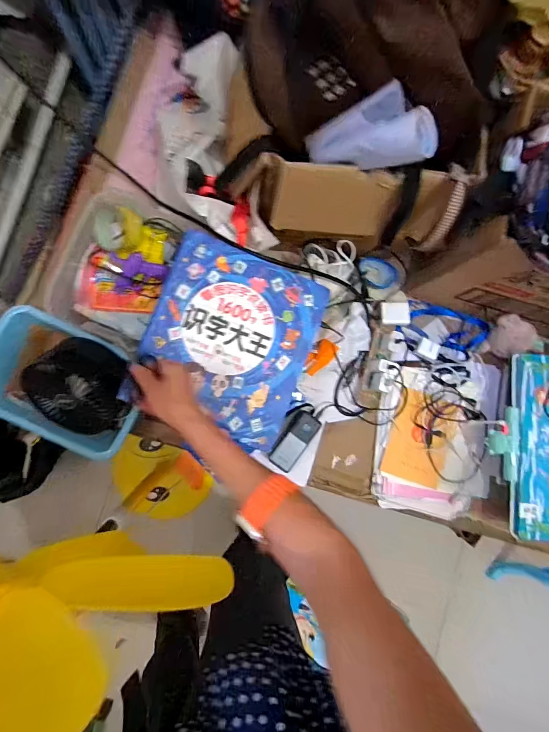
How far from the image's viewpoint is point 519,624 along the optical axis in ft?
4.74

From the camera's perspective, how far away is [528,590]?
1347mm

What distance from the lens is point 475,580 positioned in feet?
4.86

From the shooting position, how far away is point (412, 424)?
82.2 centimetres

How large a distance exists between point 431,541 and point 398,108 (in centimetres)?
173.1

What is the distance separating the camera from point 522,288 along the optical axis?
26.98 inches

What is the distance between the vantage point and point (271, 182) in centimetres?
57.9

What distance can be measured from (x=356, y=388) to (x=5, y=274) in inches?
44.79

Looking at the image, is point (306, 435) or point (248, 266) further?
point (306, 435)

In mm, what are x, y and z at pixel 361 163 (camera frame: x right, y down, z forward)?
(126, -297, 514)

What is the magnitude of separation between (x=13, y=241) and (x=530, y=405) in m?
1.52

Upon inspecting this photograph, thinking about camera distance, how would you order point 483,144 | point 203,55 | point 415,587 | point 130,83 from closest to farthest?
1. point 483,144
2. point 203,55
3. point 130,83
4. point 415,587

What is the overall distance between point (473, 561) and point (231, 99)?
177.5 cm

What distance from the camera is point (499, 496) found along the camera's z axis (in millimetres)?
905

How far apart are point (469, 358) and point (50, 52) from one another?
4.689ft

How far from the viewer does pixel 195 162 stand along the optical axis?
578mm

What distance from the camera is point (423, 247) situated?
60.2cm

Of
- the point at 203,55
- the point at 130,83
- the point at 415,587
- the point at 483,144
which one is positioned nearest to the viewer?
the point at 483,144

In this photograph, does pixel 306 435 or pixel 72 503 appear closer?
pixel 306 435

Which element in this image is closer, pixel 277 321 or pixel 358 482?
pixel 277 321

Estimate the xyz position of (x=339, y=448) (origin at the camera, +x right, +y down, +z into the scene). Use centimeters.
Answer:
(15.0, 18.9, 82.8)

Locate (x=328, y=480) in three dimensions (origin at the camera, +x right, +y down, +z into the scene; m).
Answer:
(0.122, 0.259, 0.816)

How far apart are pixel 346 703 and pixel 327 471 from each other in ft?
1.94
